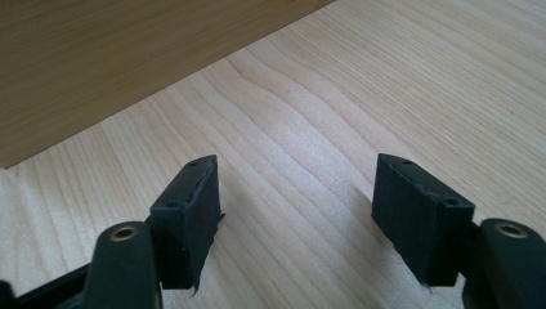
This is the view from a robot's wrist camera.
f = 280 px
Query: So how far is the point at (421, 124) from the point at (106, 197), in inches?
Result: about 5.4 in
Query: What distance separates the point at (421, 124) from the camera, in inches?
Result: about 5.0 in
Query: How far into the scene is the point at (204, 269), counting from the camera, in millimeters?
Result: about 97 mm
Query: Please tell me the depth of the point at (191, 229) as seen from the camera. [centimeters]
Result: about 6.3 cm
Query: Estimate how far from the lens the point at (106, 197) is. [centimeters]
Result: about 10.9 cm
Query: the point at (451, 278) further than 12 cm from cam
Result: no
